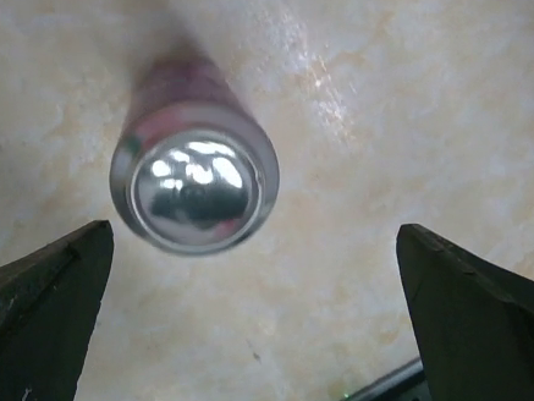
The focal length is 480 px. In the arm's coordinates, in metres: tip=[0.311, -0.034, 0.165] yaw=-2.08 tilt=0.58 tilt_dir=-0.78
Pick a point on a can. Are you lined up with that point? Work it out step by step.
Can: at (196, 163)
Where the gripper would land: (242, 193)
Gap right in the picture: about -0.016 m
Gap up in the picture: about 0.013 m
Picture right, in the arm's axes = (cos(yaw), sin(yaw)) = (cos(-2.08), sin(-2.08)) = (-0.487, -0.873)
Picture up, in the arm's axes = (-sin(yaw), cos(yaw)) = (0.873, -0.487)
Move = gap right * picture right + gap up * picture up = -0.016 * (-0.487, -0.873) + 0.013 * (0.873, -0.487) = (0.019, 0.008) m
New position = tip + move = (0.311, -0.034) + (0.019, 0.008) = (0.330, -0.026) m
Length of the move = sqrt(0.019^2 + 0.008^2) = 0.021 m
Lined up (within 0.02 m)? 0.021 >= 0.02, so no
